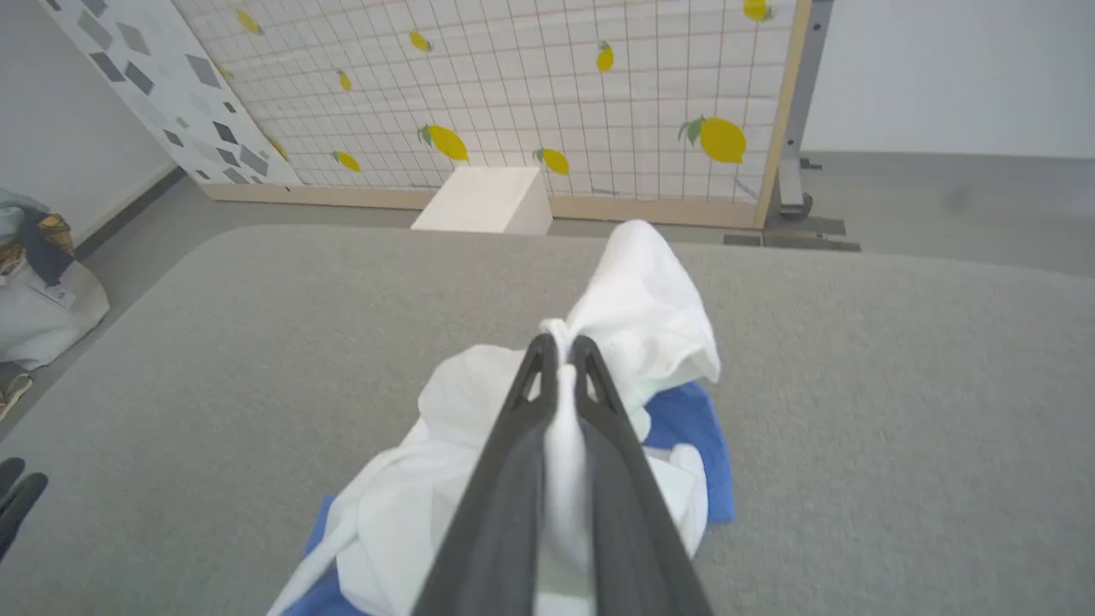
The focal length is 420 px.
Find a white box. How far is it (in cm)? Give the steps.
Pixel: (488, 200)
Edges: (431, 199), (549, 200)
Apparent size = sqrt((549 - 431)**2 + (200 - 199)**2) = 118 px
True size ~ 26.0 cm
Depth = focal length * true size / apparent size = 420 * 26.0 / 118 = 92.5 cm
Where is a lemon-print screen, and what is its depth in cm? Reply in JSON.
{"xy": [556, 85], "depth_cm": 77.1}
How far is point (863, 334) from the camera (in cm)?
29.6
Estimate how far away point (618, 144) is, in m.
0.821
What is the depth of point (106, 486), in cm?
34.1
